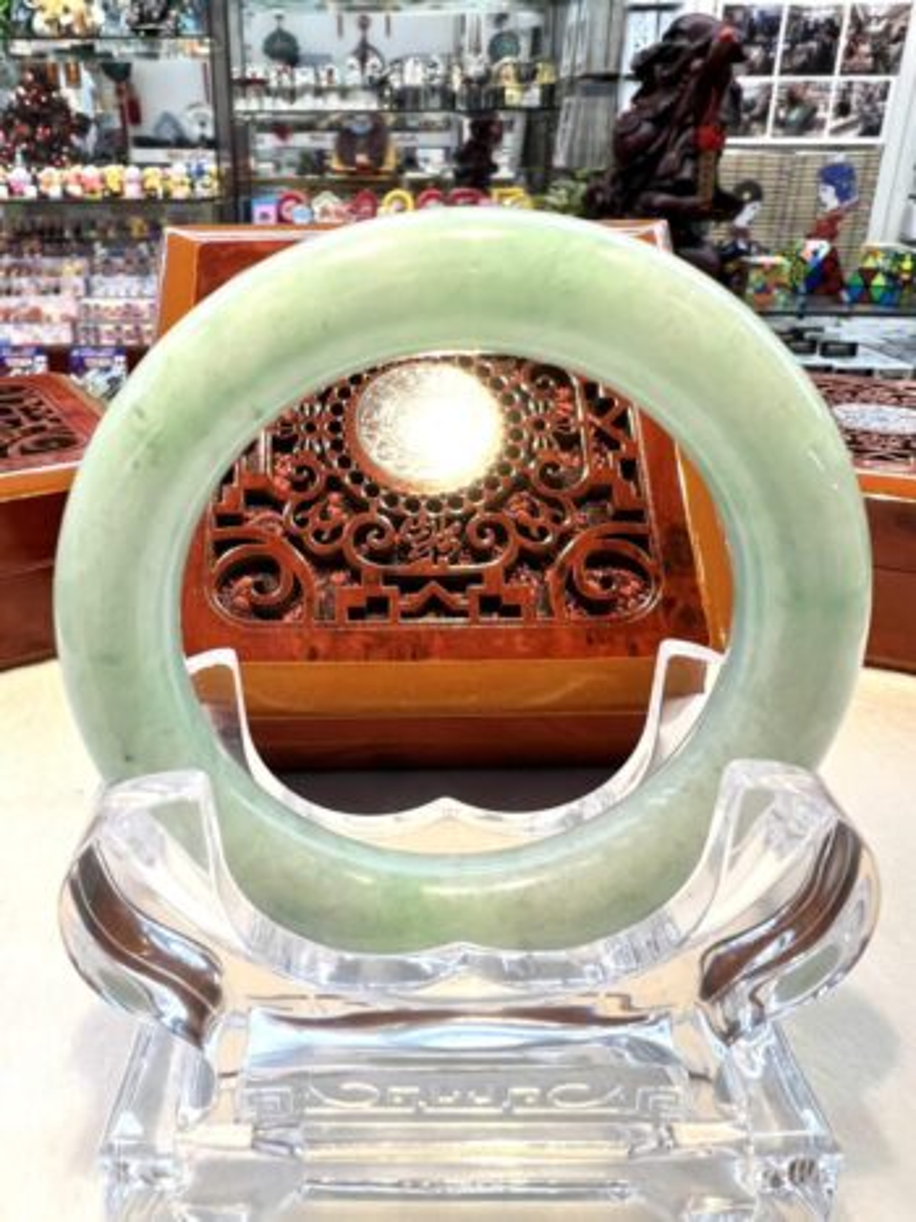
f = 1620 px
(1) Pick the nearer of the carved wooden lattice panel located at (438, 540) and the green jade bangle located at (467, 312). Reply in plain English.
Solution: Measured from the camera, the closer of the carved wooden lattice panel located at (438, 540) and the green jade bangle located at (467, 312) is the green jade bangle.
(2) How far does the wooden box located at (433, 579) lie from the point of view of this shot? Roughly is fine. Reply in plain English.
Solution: The distance from the camera to the wooden box located at (433, 579) is 0.25 meters.
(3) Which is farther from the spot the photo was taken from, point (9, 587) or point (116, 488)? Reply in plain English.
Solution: Of point (9, 587) and point (116, 488), the one sitting further away is point (9, 587).
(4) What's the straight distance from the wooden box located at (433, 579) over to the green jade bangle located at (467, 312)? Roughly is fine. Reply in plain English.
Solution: Taking depth into account, the wooden box located at (433, 579) and the green jade bangle located at (467, 312) are 0.08 meters apart.
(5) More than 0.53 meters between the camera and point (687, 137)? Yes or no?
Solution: no
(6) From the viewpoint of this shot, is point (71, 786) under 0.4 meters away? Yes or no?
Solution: yes
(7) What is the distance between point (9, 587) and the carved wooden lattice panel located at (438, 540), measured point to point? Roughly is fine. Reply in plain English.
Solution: As the crow flies, point (9, 587) to the carved wooden lattice panel located at (438, 540) is 0.08 meters.
